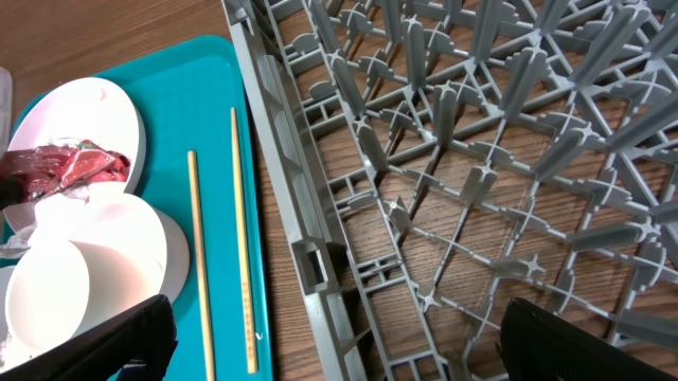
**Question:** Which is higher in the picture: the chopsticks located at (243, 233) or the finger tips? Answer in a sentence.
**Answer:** The chopsticks located at (243, 233) is higher in the picture.

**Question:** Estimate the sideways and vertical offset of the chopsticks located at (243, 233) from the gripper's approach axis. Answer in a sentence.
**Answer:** Move the gripper 83 millimetres to the left and 89 millimetres down.

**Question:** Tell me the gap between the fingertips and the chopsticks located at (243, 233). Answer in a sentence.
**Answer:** Right now, the chopsticks located at (243, 233) are 222 millimetres from the gripper tips.

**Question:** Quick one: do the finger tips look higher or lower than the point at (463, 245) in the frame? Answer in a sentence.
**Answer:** In the frame, the finger tips appear lower than the point at (463, 245).

